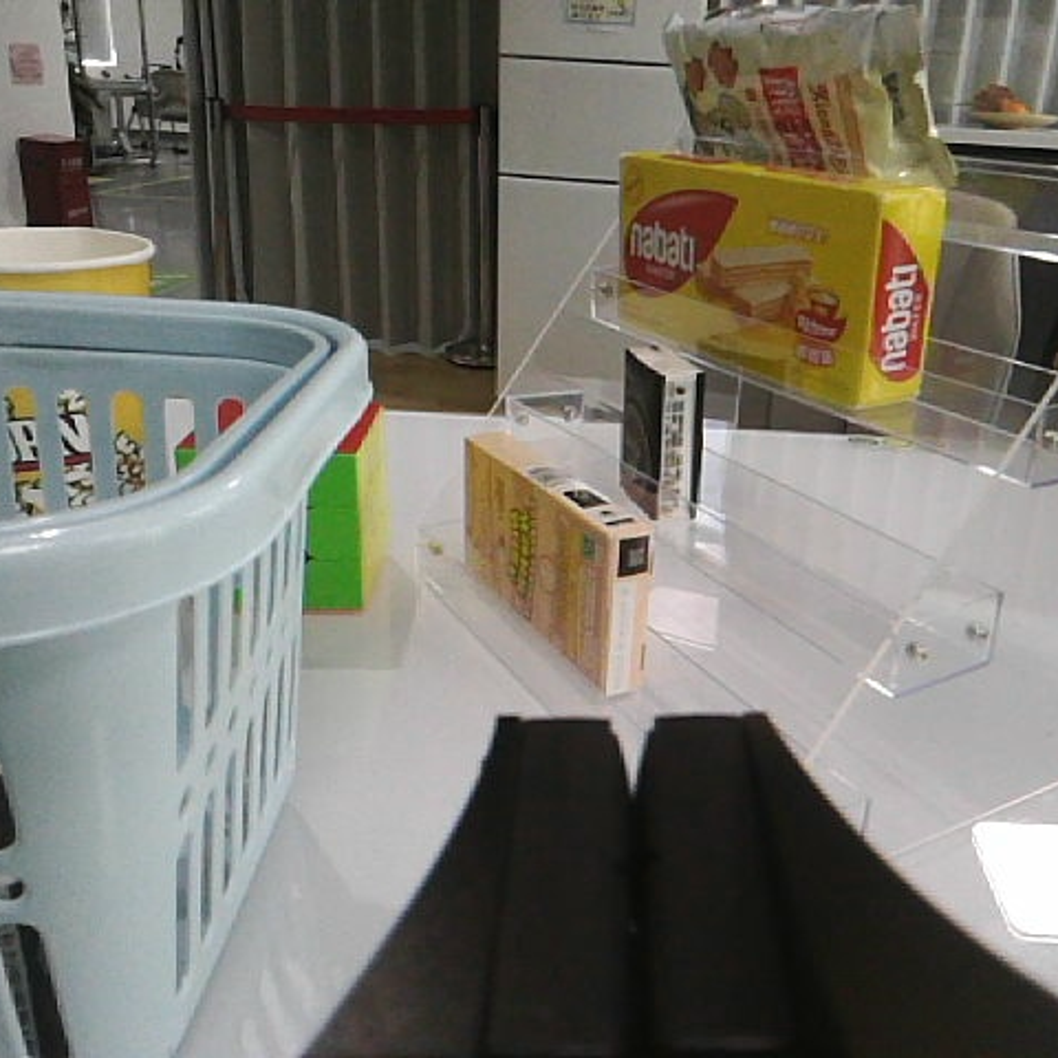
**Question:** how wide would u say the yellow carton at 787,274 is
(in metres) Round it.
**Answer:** I'd put it at 0.09 metres.

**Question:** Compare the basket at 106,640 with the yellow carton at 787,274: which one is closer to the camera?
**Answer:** It looks like the basket is nearer.

